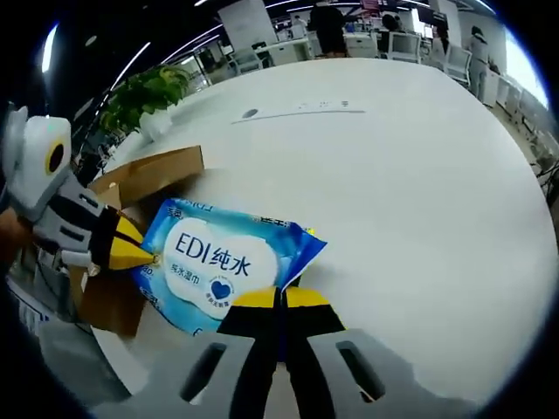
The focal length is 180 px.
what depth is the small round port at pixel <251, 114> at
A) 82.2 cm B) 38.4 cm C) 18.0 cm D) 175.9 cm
B
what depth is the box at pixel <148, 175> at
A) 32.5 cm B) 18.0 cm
B
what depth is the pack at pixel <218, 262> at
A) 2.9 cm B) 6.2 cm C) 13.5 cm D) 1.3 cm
C
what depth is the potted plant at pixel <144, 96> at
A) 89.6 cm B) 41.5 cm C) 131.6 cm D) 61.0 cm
B
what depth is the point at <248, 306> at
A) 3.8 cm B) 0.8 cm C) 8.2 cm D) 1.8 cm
C
